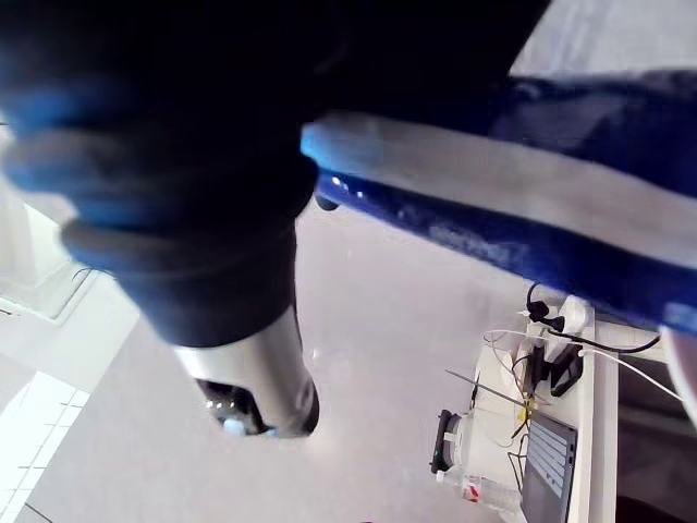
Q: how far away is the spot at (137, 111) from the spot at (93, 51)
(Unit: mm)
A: 14 mm
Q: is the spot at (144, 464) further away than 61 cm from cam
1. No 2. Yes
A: 2
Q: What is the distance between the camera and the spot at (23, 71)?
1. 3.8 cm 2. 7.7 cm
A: 2
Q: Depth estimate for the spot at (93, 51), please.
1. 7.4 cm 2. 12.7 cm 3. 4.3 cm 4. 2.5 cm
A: 1
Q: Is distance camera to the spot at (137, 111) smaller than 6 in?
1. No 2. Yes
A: 2
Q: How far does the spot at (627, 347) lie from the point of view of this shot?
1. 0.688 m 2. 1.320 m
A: 1
